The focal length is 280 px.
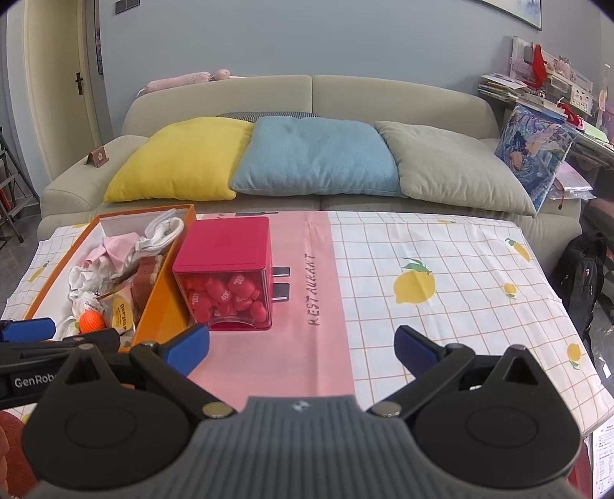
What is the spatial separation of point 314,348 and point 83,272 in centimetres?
37.0

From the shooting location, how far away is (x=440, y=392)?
64 mm

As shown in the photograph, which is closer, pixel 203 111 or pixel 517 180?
pixel 517 180

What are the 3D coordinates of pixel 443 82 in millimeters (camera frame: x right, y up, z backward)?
(762, 948, -1200)

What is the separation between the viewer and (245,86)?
44.94 inches

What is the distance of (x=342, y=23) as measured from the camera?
1047mm

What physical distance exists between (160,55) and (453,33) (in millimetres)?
1565

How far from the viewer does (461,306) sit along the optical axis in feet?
1.389

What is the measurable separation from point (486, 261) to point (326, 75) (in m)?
1.122

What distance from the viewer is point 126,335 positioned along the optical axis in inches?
11.59

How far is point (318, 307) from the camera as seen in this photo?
1.417 ft

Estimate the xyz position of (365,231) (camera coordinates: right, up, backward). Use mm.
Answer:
(130, 55, -579)

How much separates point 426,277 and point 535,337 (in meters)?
0.237

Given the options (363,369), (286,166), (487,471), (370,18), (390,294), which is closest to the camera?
(487,471)

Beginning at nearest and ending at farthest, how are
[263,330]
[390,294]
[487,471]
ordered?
[487,471], [263,330], [390,294]

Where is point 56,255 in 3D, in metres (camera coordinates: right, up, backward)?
(-0.629, 0.008, -0.536)

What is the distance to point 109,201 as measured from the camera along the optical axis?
0.711 metres

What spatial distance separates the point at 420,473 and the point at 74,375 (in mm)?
92

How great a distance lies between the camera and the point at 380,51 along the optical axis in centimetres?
112.9

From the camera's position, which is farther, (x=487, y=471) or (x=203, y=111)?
(x=203, y=111)

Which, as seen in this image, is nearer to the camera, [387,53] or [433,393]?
[433,393]

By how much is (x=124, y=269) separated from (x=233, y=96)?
1117 mm

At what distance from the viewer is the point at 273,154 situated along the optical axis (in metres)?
0.676
